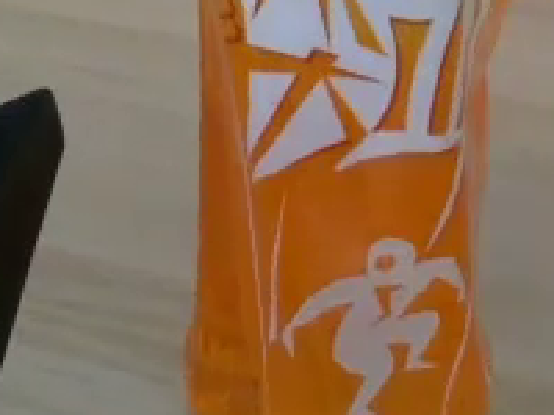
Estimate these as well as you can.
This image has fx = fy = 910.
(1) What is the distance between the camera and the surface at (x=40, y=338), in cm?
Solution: Looks like 24.9 cm.
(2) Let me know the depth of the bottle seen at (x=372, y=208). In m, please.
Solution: The bottle seen at (x=372, y=208) sits about 0.141 m away.
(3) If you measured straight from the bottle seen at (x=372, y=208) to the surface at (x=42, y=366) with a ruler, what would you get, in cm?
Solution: About 13.1 cm.
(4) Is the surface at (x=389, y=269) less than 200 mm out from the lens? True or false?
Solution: True.
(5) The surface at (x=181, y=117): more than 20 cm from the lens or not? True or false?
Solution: True.
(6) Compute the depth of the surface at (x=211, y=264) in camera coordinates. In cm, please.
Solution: Depth: 17.1 cm.
